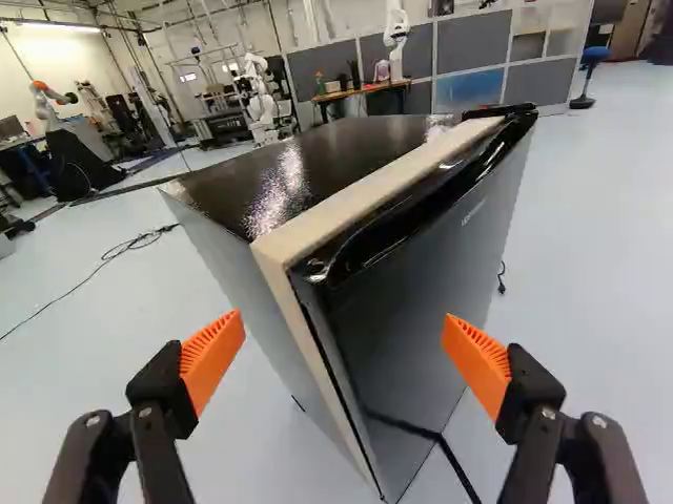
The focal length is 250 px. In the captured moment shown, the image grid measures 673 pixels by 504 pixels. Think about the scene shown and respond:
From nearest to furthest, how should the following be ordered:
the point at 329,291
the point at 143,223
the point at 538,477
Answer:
the point at 538,477 < the point at 329,291 < the point at 143,223

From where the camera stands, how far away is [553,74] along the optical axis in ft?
9.986

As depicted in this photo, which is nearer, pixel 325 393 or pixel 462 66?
pixel 325 393

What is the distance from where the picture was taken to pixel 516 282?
1157mm

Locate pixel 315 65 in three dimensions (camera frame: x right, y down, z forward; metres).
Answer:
(-0.340, -2.189, 2.781)

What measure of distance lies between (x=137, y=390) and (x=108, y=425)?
0.60 inches

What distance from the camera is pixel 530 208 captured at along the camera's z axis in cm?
165.4

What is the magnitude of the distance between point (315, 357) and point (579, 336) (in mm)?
1108

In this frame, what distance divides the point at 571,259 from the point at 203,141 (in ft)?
20.850

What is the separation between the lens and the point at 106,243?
7.923 feet

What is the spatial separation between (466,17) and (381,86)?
1.289 m

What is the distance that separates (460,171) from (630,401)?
991mm

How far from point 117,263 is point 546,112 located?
202.34 inches

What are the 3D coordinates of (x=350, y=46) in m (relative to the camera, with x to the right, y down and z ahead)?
(0.045, -2.340, 2.704)

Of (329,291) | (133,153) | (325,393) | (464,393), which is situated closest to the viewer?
(329,291)

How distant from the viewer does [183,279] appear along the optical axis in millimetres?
1660

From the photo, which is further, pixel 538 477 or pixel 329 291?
pixel 329 291

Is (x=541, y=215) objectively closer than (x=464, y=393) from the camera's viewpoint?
No

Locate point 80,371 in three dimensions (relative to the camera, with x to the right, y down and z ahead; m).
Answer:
(-1.283, 0.529, 1.175)

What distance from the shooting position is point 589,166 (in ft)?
6.597

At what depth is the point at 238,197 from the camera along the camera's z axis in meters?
0.300

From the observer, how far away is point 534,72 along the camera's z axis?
9.971ft

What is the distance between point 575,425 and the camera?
0.102 metres
